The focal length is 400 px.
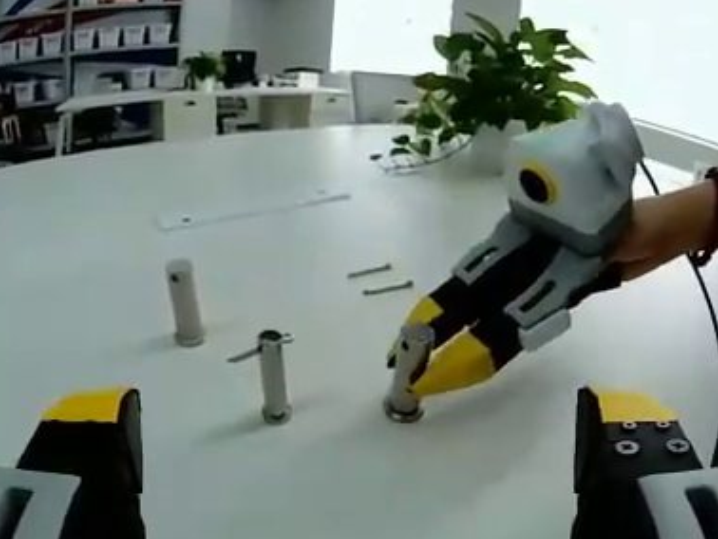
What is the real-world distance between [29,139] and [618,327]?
211.07 inches

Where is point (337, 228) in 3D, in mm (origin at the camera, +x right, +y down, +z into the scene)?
(-28, -52, 513)

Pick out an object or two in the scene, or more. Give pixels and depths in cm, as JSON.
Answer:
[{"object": "potted plant", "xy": [496, 84], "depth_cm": 73.2}]

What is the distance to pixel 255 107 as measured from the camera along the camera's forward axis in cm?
422.8

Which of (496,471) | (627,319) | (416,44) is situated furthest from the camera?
(416,44)

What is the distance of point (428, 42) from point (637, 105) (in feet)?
6.478

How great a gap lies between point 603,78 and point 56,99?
223.54 inches

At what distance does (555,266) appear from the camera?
8.64 inches

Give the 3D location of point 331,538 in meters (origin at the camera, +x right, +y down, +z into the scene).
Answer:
(-0.012, 0.135, 0.168)

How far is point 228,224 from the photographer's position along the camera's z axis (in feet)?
1.630

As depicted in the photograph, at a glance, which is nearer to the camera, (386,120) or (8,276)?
(8,276)

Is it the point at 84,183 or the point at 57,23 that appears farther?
the point at 57,23

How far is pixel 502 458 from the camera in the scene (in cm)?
21.5

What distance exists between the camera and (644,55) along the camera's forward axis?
1703 millimetres

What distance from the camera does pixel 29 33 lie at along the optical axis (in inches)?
122.51

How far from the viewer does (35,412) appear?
0.632ft

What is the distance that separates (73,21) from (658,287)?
585.7 cm

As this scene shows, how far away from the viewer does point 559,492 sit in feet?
0.616
